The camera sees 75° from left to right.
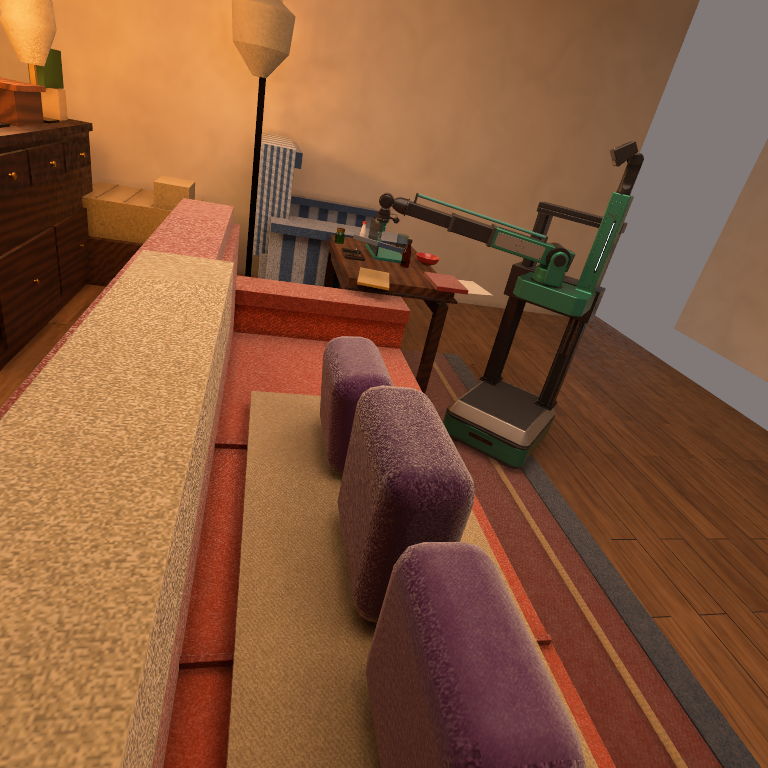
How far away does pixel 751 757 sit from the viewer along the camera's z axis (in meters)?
1.517

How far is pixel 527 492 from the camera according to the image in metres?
2.498

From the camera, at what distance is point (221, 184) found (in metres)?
4.271

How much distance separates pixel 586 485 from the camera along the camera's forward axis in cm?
269.0

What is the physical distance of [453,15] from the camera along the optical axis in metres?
4.002

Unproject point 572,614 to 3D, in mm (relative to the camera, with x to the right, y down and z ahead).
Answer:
(705, 862, 1875)

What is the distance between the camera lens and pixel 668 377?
4.476m

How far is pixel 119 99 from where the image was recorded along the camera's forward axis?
3.849 metres

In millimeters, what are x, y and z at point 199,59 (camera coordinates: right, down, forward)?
(-1407, -2474, 3824)

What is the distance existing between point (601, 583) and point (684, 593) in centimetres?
40.0

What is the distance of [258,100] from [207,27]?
63.6cm

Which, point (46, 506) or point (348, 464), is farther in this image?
point (348, 464)

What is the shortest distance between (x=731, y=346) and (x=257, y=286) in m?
5.220

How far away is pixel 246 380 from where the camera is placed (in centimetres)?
199.9

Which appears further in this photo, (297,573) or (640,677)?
(640,677)

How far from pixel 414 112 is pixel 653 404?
3101mm

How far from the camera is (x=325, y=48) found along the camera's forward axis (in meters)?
3.945

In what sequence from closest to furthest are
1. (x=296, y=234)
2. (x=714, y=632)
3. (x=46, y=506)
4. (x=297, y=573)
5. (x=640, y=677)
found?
(x=46, y=506), (x=297, y=573), (x=640, y=677), (x=714, y=632), (x=296, y=234)

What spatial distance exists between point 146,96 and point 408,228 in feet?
7.774

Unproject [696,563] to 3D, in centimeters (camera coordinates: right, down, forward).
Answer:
(143.4, 82.4, 230.2)

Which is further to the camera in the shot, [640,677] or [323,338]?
[323,338]

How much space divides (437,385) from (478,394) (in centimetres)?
56.4

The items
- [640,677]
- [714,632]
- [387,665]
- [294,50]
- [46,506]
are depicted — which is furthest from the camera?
[294,50]
